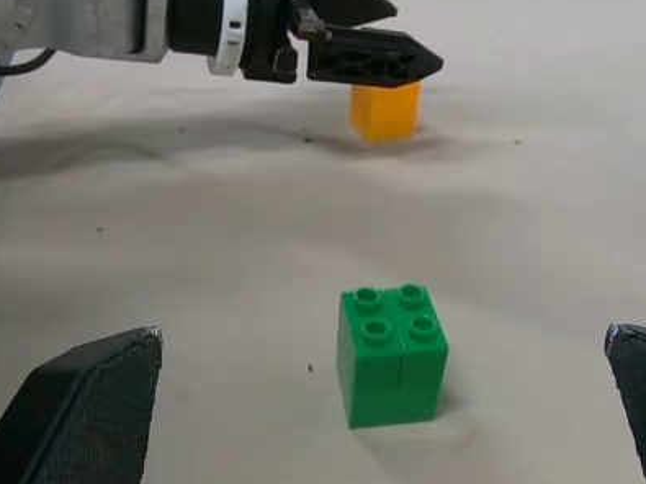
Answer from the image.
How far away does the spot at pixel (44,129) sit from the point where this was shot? Roughly 37.9 cm.
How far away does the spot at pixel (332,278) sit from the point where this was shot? Roughly 27.6 cm.
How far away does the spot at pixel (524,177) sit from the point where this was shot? Roughly 34.9 cm.
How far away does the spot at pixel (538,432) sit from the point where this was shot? Roughly 21.6 cm.
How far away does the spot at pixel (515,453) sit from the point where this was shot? Roughly 20.9 cm.
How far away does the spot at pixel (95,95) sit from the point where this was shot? Roughly 41.4 cm.
